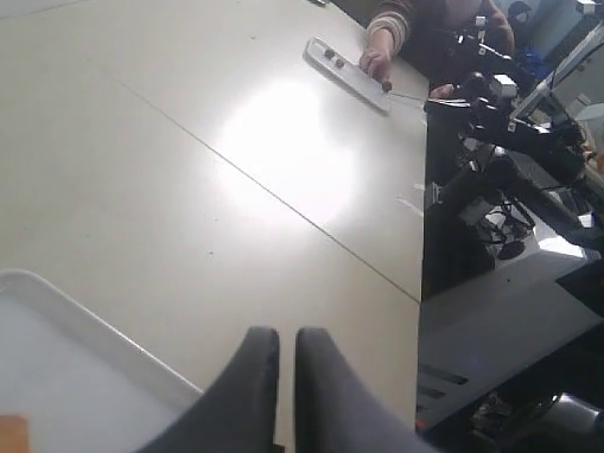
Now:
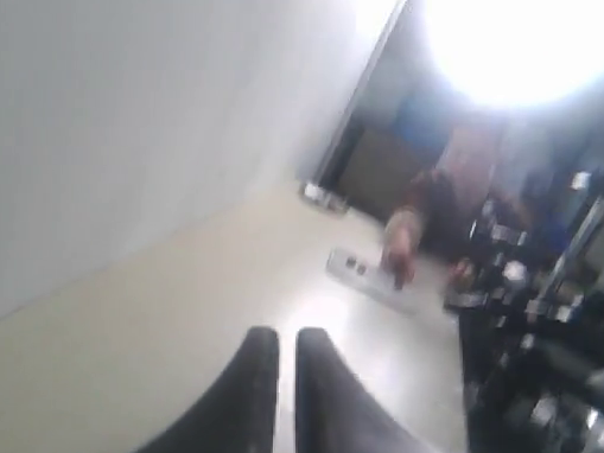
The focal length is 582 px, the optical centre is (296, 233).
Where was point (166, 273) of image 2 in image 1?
[132, 22]
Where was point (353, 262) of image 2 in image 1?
[331, 55]
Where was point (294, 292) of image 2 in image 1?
[269, 71]
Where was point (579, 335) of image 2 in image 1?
[549, 153]
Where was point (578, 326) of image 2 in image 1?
[550, 145]
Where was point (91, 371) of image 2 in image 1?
[51, 108]
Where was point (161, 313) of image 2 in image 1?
[127, 64]
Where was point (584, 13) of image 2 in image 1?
out of view
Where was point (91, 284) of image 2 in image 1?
[47, 16]
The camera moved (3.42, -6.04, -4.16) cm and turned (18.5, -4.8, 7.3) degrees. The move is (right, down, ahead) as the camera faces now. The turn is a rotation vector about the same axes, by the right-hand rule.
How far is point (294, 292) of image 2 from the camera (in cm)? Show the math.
In image 1: (269, 71)
Lens distortion: small
Without the rotation = (269, 71) rotated by (-18.5, 4.8, -7.3) degrees = (310, 264)
Shift in y = 264 − 292 = -28 px
Pixels from centre = 264 − 233 = 31 px
Depth = (focal length × move down − pixels from centre × move ahead) / shift = (582 × (-6.04) − 31 × (-4.16)) / (-28) = (-3515.28 − (-128.96)) / (-28) = -3386.32 / (-28) = 120.9 cm
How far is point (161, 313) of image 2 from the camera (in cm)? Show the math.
In image 1: (127, 64)
Lens distortion: small
Without the rotation = (127, 64) rotated by (-18.5, 4.8, -7.3) degrees = (176, 276)
Shift in y = 276 − 313 = -37 px
Pixels from centre = 276 − 233 = 43 px
Depth = (focal length × move down − pixels from centre × move ahead) / shift = (582 × (-6.04) − 43 × (-4.16)) / (-37) = (-3515.28 − (-178.88)) / (-37) = -3336.4 / (-37) = 90.2 cm
